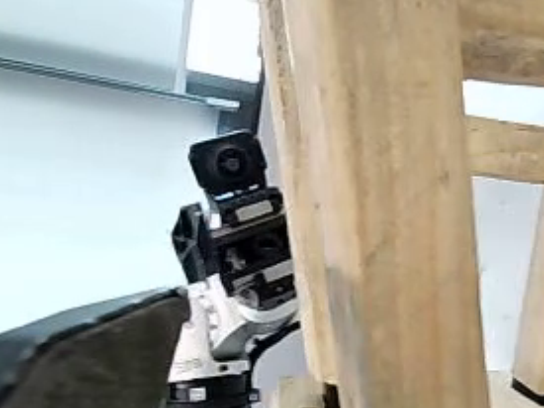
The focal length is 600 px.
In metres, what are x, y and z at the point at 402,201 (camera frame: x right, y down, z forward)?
(0.018, -0.001, 0.081)

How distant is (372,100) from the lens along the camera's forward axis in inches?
3.31

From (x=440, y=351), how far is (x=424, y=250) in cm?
1.6

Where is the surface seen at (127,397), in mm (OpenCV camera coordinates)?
(-19, 26, 85)

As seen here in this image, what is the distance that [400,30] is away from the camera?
8.4 cm

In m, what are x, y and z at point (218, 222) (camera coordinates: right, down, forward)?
(-0.031, 0.012, 0.379)

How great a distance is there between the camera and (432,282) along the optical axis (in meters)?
0.08

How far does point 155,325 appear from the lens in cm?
9.3

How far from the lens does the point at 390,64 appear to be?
3.31 inches

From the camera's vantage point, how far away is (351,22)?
8.4 centimetres

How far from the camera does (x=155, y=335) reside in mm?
93

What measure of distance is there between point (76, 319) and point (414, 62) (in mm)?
56

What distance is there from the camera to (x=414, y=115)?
3.29 inches

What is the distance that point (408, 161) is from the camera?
8.2 cm
